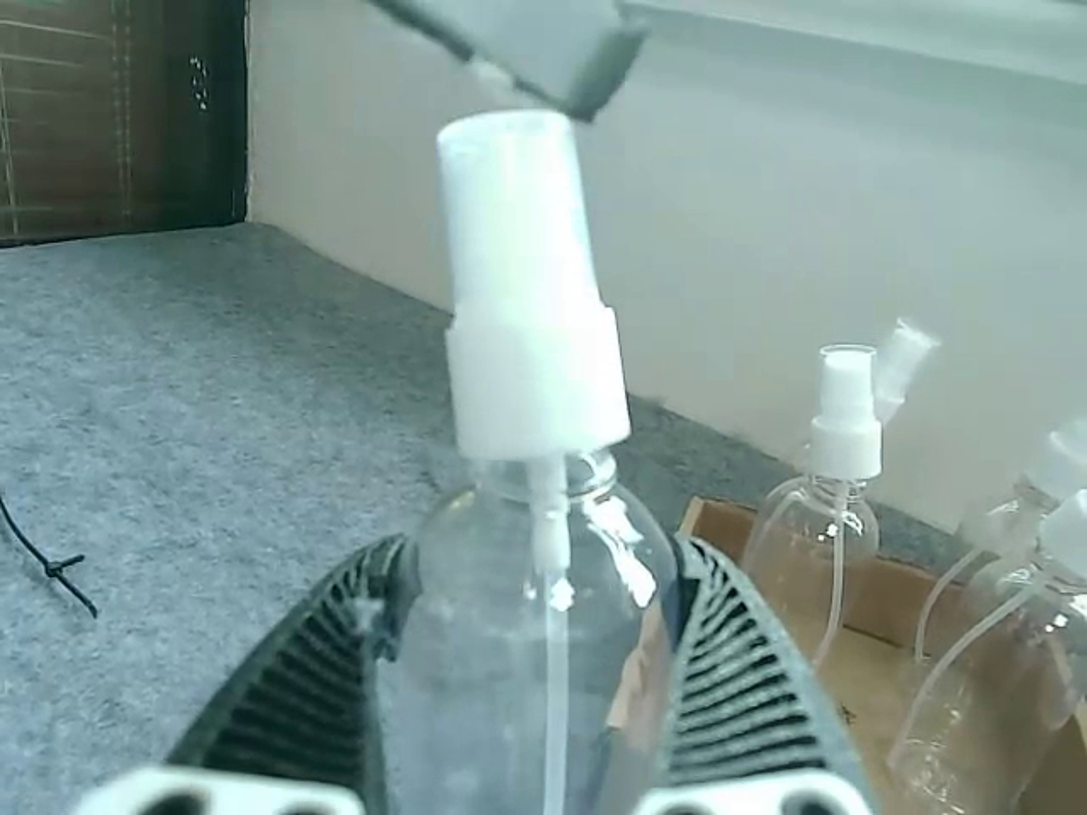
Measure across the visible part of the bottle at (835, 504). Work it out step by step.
Physical span ≈ 3.3 cm
Endpoints: (782, 484), (875, 520)
Span in the image = sqrt((875 - 782)^2 + (520 - 484)^2) = 100 px
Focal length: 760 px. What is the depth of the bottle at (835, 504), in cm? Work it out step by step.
Depth = focal length * physical span / span in the image = 760 * 3.3 / 100 = 25.1 cm
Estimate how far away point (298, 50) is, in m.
0.641
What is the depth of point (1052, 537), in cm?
23.0
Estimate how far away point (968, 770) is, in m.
0.280
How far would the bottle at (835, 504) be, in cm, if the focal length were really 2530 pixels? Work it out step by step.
Depth = focal length * physical span / span in the image = 2530 * 3.3 / 100 = 83.5 cm
